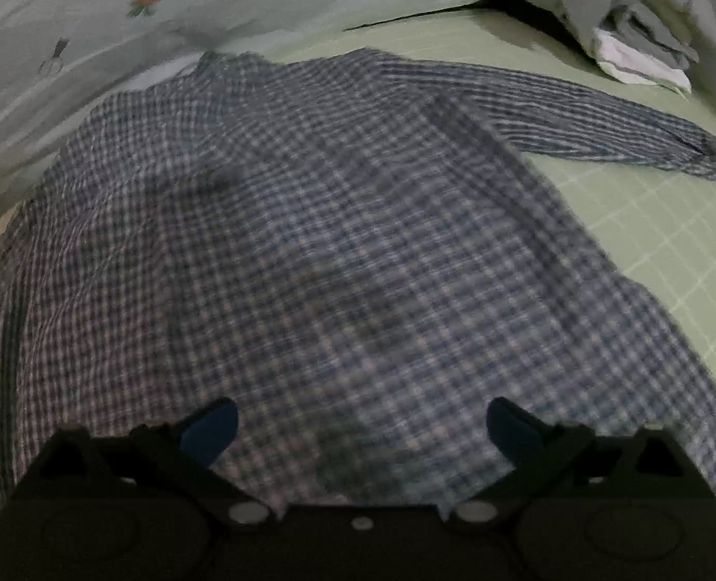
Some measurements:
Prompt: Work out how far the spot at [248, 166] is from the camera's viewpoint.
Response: Around 0.303 m.

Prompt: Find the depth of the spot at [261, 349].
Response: Around 0.222 m.

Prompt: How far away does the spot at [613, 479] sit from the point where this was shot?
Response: Around 0.057 m.

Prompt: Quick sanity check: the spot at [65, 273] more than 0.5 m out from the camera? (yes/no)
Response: No.

